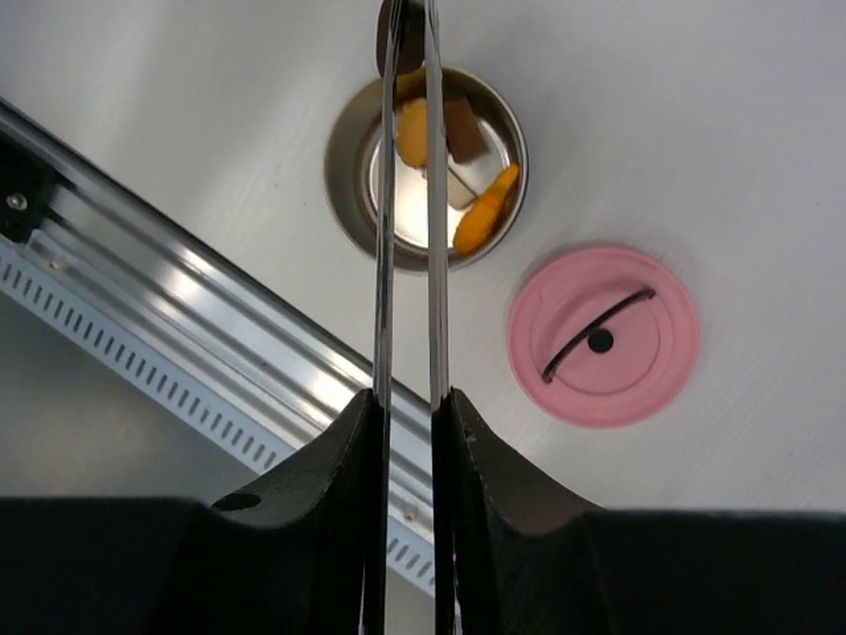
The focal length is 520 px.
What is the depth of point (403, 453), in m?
0.400
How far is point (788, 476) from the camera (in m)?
0.352
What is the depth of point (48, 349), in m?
0.439
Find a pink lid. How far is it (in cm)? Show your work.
Location: (621, 373)
Opposite edges: (519, 379), (688, 294)
Apparent size = √((688 - 519)² + (379 - 294)²) = 189 px
Physical size ≈ 12.1 cm
Distance from the camera = focal length × physical size / apparent size = 520 × 12.1 / 189 = 33.3 cm
